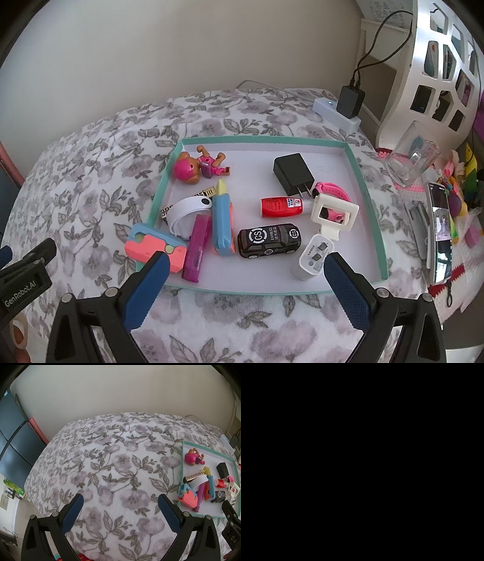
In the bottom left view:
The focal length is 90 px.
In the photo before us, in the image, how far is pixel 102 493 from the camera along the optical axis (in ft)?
0.845

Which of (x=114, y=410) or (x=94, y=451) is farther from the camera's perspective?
(x=114, y=410)

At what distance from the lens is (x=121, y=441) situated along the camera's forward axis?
35.8 cm

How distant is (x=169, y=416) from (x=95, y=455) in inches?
17.18

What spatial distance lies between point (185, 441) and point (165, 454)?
0.302ft

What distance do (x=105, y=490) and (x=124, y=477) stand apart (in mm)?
67

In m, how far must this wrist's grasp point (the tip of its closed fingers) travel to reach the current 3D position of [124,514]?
0.115

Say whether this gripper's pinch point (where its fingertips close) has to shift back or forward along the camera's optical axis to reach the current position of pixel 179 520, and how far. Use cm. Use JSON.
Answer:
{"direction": "back", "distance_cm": 7.3}

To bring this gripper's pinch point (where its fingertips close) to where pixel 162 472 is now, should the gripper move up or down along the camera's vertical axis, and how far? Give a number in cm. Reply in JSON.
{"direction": "up", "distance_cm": 2.3}

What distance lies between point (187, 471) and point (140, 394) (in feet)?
1.574

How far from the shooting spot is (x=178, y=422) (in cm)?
36.0

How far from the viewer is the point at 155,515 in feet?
0.632

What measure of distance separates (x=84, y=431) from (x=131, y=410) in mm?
327

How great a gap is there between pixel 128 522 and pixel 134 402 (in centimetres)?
59.7

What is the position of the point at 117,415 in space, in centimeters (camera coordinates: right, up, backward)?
(-1.3, 32.4, -50.2)

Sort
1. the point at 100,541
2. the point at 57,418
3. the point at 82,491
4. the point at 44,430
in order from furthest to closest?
the point at 44,430 > the point at 57,418 > the point at 82,491 > the point at 100,541

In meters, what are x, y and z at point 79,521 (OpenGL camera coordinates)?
(-0.119, -0.155, -0.220)

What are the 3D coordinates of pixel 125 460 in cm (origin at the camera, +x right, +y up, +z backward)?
(1.6, 2.9, -30.5)

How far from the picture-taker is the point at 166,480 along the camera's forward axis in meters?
0.234

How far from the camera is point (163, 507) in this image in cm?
9.1

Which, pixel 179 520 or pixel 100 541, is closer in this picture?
pixel 179 520

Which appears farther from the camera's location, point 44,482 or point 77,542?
point 44,482

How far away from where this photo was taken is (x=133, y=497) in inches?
9.17

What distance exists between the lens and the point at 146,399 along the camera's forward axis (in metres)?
0.414

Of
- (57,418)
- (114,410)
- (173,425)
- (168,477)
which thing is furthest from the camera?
(57,418)

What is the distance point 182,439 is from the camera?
29.7cm

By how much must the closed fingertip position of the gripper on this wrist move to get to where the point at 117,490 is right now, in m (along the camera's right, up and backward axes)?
(-0.006, -0.026, -0.122)
